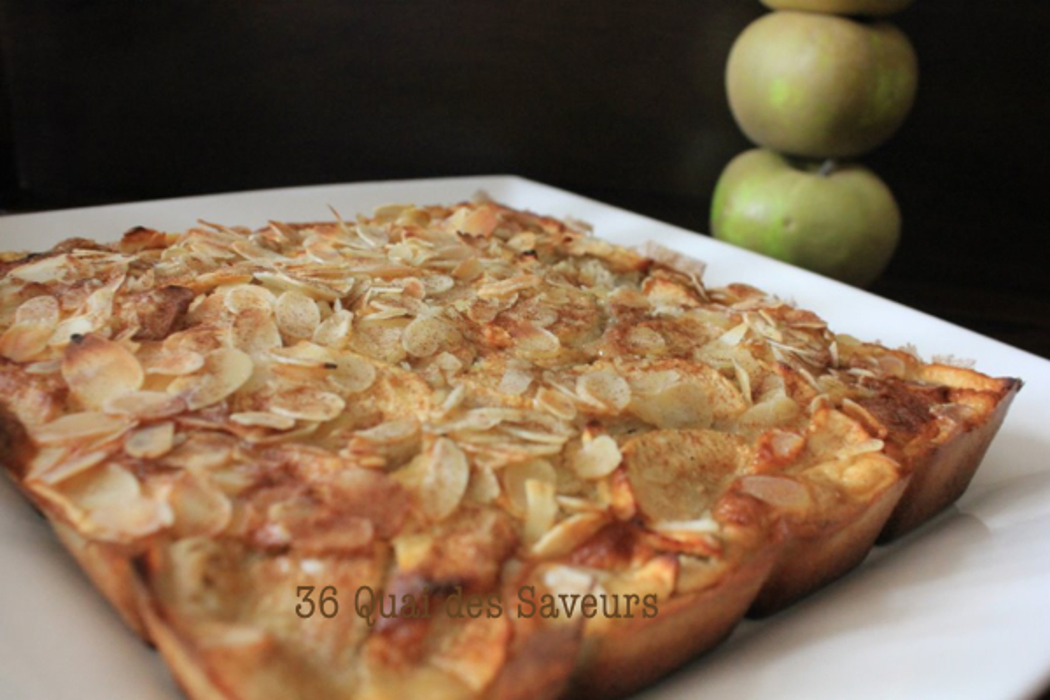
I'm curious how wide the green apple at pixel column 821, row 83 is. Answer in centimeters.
Best guess: 7.0 centimeters.
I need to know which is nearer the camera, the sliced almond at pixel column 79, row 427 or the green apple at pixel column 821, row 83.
The sliced almond is in front.
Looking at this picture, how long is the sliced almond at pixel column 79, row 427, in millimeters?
Somewhere around 21 millimeters.
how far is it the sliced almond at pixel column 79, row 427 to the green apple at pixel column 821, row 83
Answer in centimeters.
It's about 31.7 centimeters.
